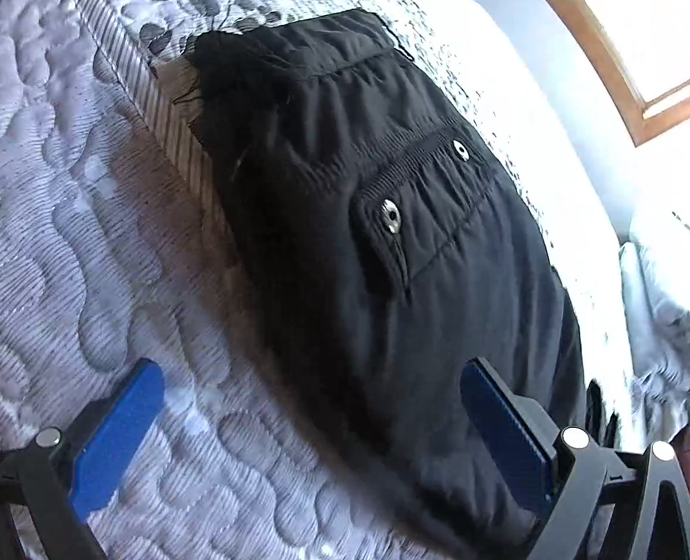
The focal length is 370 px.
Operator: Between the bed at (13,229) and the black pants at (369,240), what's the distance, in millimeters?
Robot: 128 millimeters or so.
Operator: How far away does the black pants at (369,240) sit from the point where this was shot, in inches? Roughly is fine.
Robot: The depth is 5 inches.
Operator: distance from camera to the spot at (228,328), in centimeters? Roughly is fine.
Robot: 13 centimeters or so.
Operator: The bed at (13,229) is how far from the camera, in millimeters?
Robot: Depth: 83 millimeters.
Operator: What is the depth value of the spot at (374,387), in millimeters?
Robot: Estimated at 134 millimeters.
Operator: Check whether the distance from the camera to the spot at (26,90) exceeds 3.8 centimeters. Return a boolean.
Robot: True
